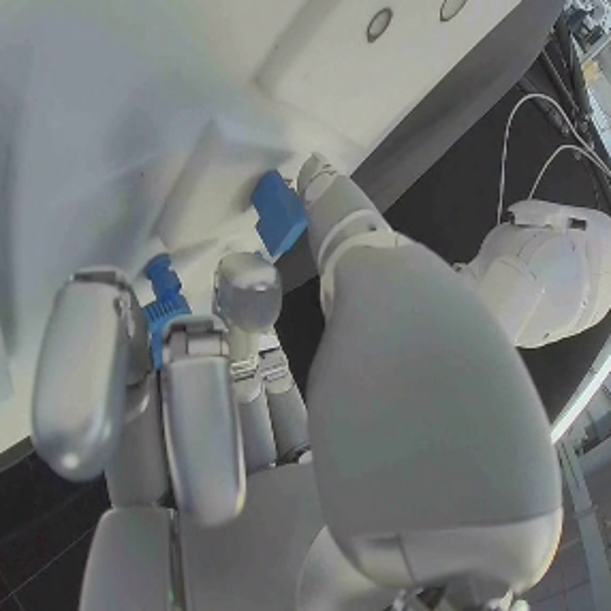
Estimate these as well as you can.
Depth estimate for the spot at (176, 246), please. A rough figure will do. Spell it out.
twelve centimetres
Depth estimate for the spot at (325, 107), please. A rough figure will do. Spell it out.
eleven centimetres
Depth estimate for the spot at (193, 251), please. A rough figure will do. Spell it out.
fifteen centimetres
